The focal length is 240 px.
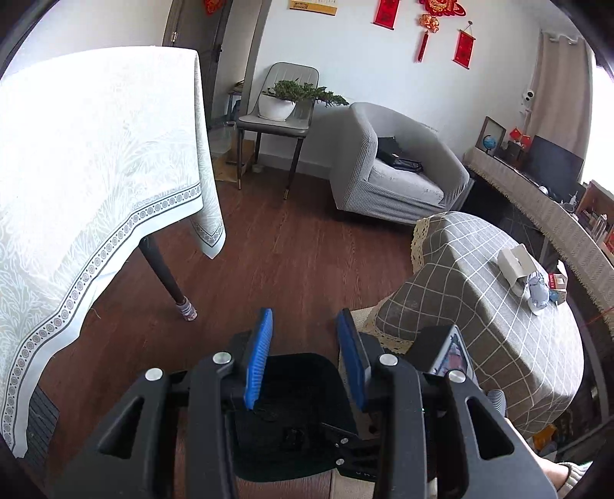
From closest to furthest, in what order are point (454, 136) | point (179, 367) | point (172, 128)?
point (172, 128)
point (179, 367)
point (454, 136)

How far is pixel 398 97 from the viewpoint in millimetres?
1288

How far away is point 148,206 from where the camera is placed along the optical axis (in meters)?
0.29

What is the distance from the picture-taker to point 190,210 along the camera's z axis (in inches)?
14.51

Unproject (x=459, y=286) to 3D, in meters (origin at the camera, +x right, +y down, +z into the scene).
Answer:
(0.212, 0.044, 0.273)

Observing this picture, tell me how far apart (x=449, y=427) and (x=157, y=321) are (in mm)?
810

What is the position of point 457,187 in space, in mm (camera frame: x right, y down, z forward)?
(846, -373, 1072)

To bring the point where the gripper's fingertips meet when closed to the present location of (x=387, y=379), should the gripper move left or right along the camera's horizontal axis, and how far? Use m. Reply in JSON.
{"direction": "right", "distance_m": 0.029}

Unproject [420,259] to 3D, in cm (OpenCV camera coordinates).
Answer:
(22.2, 0.9, 41.9)

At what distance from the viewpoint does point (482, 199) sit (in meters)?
1.38

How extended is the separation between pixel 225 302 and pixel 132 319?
0.35m

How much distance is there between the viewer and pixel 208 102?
81.95 inches

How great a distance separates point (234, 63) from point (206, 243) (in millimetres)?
2528

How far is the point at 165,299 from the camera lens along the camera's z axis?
71.1cm

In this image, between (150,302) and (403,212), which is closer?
(150,302)

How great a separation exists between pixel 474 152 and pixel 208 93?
2649 millimetres

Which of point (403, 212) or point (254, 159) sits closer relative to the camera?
point (403, 212)

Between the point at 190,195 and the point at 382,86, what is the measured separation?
156.7cm

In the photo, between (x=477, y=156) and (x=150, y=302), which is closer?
(x=150, y=302)

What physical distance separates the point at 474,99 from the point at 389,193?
122.0 centimetres

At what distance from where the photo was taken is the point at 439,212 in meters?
1.18

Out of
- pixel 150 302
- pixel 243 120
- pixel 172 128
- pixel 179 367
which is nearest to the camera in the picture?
pixel 172 128

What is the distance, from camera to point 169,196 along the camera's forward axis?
12.51 inches

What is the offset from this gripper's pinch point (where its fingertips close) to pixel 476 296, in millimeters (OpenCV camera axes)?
(222, 20, 112)

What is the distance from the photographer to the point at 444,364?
0.416 ft

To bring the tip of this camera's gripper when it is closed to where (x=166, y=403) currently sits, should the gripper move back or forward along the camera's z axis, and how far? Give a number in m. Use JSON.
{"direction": "back", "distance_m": 0.071}

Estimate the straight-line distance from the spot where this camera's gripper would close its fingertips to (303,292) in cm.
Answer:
75.5
